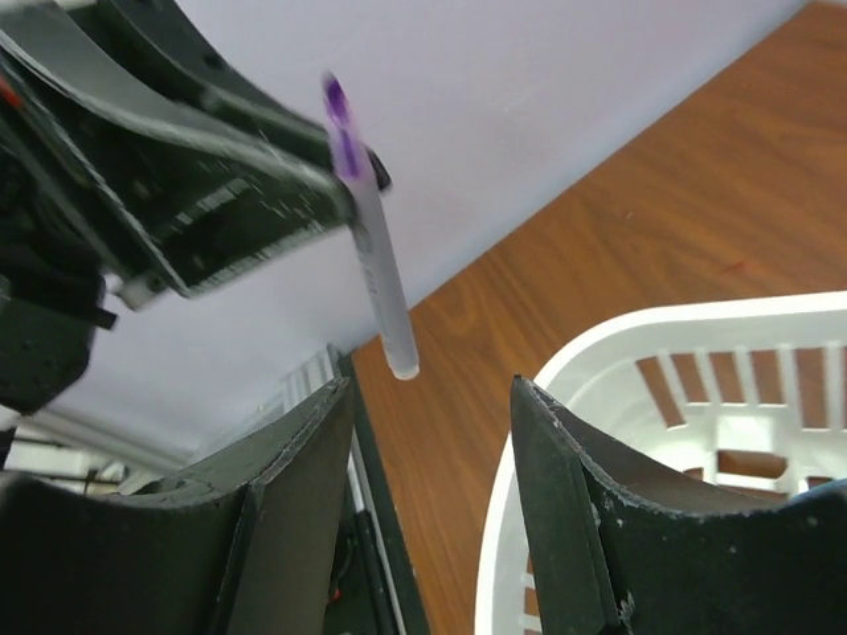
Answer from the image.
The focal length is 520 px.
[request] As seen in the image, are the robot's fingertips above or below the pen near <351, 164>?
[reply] below
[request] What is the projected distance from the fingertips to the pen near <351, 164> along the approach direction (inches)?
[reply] approximately 1.6 in
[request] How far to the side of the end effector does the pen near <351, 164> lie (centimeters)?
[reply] 2.1 cm to the left
